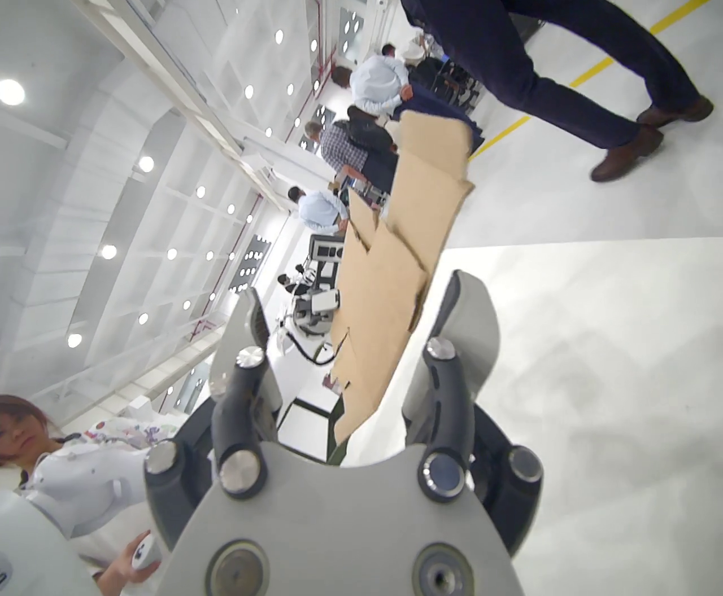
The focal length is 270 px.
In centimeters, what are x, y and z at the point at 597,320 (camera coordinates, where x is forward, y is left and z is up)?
(25.2, -24.6, -3.8)

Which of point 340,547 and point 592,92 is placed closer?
point 340,547

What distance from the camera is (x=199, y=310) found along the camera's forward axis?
655.9cm

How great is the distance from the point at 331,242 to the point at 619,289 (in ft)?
1.12

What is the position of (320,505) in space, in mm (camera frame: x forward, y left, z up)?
(52, 7, -45)

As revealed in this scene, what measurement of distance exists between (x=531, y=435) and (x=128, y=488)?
0.62 m

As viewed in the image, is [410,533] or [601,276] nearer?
[410,533]

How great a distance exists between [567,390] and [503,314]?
0.489ft

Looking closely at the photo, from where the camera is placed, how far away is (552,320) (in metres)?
0.30

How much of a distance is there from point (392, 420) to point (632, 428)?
42.2 cm

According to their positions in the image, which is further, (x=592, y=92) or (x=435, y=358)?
(x=592, y=92)

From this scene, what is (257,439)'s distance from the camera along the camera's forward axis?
0.209 ft

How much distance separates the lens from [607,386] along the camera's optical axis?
0.22 metres

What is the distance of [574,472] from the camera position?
0.21 m

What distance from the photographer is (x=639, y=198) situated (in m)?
0.87

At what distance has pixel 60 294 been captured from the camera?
349.1 centimetres

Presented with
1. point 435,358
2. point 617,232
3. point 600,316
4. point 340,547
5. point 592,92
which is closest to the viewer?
point 340,547

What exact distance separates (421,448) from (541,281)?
1.207ft

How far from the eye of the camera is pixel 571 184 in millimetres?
1230

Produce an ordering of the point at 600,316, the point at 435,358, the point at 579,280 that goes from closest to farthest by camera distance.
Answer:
the point at 435,358 → the point at 600,316 → the point at 579,280

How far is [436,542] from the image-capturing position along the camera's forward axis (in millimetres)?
46

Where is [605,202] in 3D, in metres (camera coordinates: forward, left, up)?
(1.005, -1.019, 0.327)

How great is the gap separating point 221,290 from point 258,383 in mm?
7387
